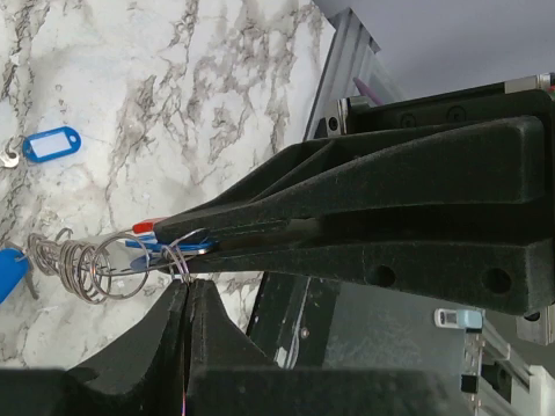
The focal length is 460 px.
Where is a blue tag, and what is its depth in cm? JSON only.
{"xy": [42, 146], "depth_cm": 34.8}
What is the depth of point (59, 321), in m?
0.343
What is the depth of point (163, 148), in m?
0.428
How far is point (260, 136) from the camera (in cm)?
52.0
